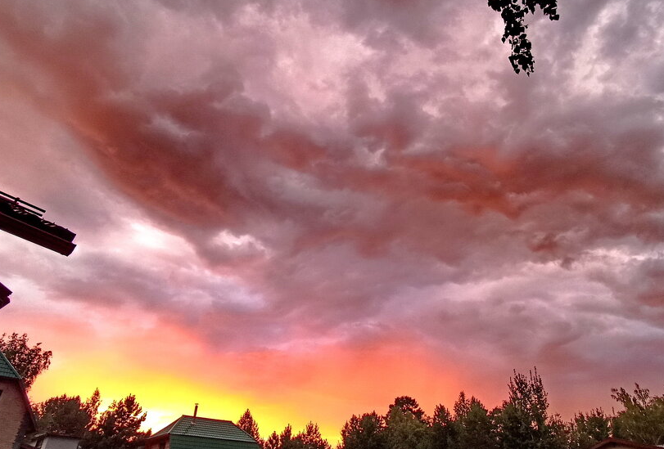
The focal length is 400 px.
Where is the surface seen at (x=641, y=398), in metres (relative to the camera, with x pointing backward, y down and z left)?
(-60.97, 26.77, -48.67)

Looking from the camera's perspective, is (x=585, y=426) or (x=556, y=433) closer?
(x=556, y=433)

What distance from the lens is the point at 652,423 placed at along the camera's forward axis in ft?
169

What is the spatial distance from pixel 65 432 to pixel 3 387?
32.7 meters

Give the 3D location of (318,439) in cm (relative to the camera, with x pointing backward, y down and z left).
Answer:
(-5087, 2517, 89)

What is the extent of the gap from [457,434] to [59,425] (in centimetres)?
4897

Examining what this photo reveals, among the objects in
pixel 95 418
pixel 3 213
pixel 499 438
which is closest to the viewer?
pixel 3 213

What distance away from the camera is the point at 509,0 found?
7.02 meters

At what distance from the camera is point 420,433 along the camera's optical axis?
4382cm

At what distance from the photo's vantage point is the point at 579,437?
50463mm

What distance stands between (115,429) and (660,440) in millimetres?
61321

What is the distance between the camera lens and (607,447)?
30684 millimetres

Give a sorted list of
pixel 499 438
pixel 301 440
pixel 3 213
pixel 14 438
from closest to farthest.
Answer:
pixel 3 213 → pixel 14 438 → pixel 499 438 → pixel 301 440

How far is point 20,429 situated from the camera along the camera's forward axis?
27746 millimetres

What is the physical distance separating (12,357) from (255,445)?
1474 inches

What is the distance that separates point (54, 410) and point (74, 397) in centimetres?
280

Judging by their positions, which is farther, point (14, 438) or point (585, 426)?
point (585, 426)

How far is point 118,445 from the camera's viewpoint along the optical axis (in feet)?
121

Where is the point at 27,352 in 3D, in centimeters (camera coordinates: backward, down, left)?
(-5596, 1536, 3714)

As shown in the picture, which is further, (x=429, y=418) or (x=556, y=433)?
(x=429, y=418)

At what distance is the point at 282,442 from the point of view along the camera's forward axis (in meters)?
47.4

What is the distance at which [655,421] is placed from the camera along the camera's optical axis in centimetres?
5135

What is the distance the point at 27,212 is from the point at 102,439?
38.4 meters
